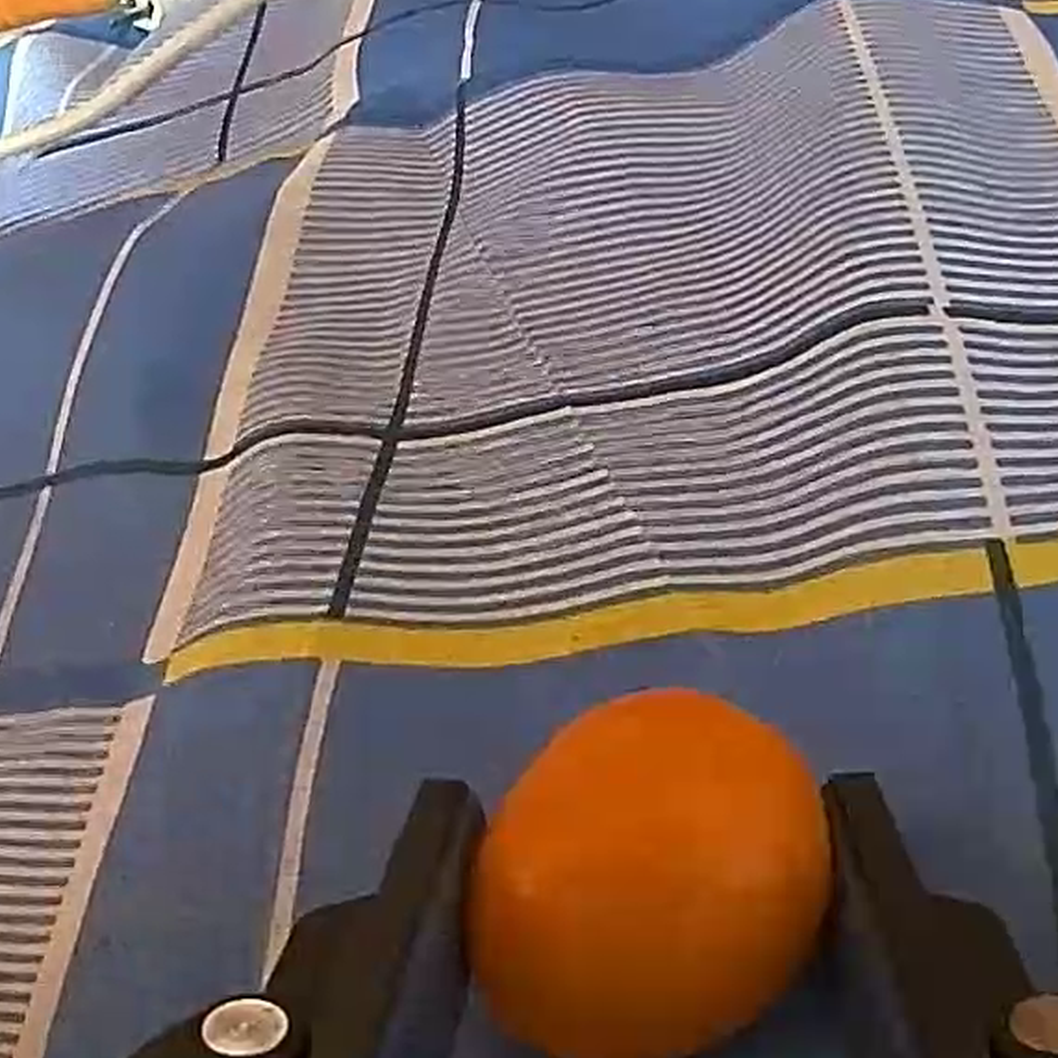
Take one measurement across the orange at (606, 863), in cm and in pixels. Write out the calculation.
Actual span ~ 3.3 cm
Edges: (499, 810), (804, 962)
Span in the image = sqrt((804 - 499)**2 + (962 - 810)**2) = 341 px
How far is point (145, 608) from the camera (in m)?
0.181
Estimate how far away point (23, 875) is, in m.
0.147
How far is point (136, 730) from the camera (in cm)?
16.2
